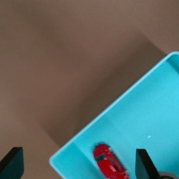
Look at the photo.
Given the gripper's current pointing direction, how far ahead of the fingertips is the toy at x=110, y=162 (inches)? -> Roughly 8.5 in ahead of the tips.
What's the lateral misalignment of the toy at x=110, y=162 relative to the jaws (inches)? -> 1.8 in to the right, more or less.
